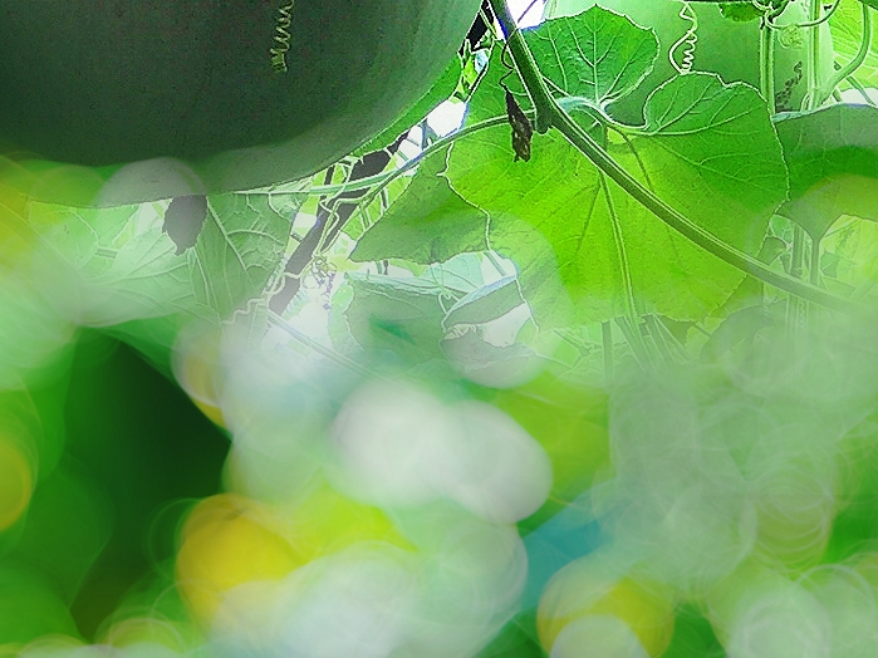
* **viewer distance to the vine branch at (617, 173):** 40.1 inches
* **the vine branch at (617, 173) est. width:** 0.2 inches
